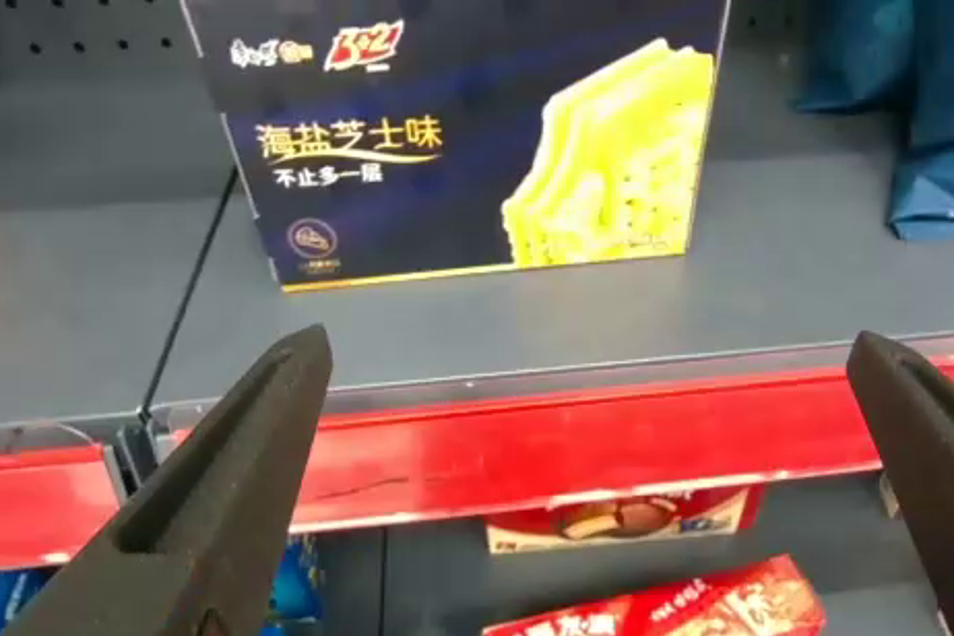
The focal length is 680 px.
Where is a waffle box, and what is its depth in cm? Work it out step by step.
Location: (469, 133)
Opposite edges: (232, 145), (703, 145)
Span in the image = 703 - 232 = 471 px
Real span ≈ 20.3 cm
Distance from the camera = focal length * real span / span in the image = 680 * 20.3 / 471 = 29.3 cm
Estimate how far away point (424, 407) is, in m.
0.278
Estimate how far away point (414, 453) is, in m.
0.280
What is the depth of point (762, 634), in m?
0.596
